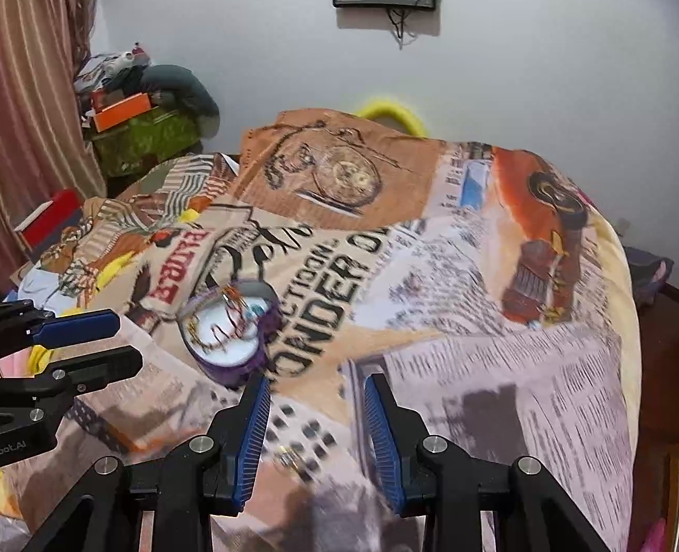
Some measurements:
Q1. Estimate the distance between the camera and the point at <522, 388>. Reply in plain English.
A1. The depth is 232 millimeters.

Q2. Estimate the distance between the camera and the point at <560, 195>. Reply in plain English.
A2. The depth is 523 millimeters.

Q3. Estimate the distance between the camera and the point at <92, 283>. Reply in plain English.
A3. The depth is 586 millimeters.

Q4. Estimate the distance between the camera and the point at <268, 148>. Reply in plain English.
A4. The depth is 576 millimeters.

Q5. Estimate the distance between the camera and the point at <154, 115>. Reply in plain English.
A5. The depth is 1251 millimeters.

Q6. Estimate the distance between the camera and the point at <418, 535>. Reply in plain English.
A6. The depth is 141 millimeters.

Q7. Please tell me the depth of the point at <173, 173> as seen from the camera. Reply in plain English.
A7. That's 1001 millimeters.

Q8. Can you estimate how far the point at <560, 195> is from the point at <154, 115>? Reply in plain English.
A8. I'd say 1642 millimeters.

